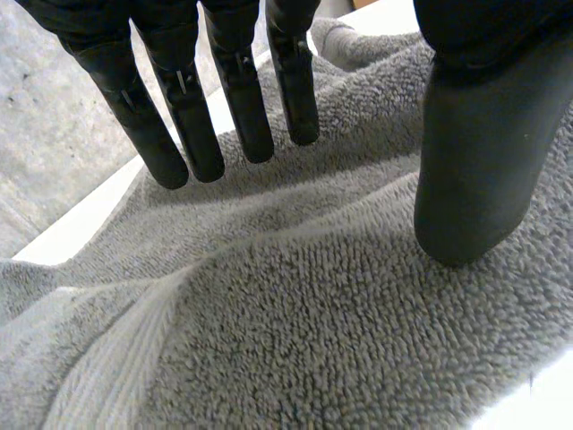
By my estimate, the surface at x=21, y=137 is 0.46 m from the camera.
The straight-line distance between the surface at x=28, y=81 and the surface at x=111, y=157 is 0.14 m.
In terms of distance to the camera, between the surface at x=41, y=205 and the surface at x=111, y=157 the larger belongs to the surface at x=111, y=157.
